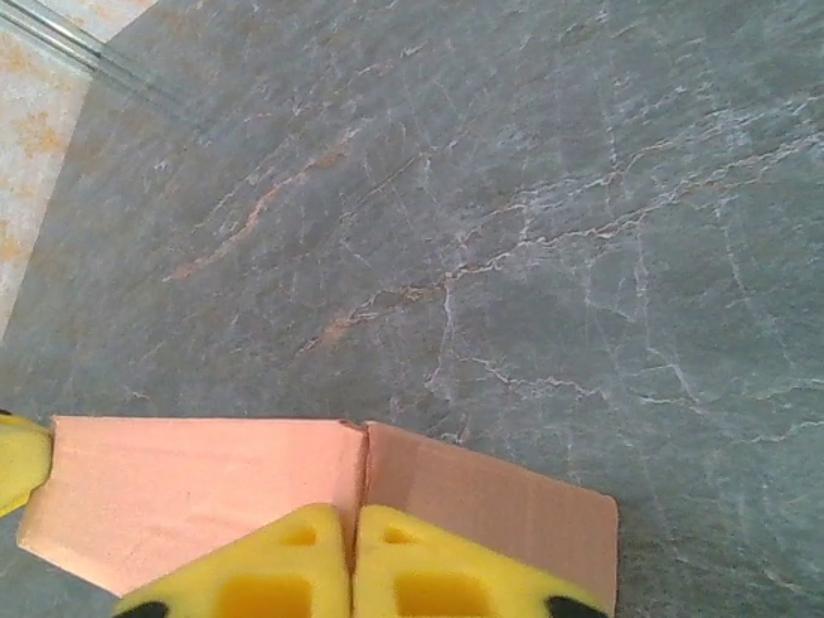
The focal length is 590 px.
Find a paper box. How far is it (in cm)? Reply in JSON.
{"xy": [195, 485], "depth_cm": 12.0}
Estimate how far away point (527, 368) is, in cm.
19.1
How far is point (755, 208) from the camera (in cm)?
15.7
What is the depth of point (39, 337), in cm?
55.7
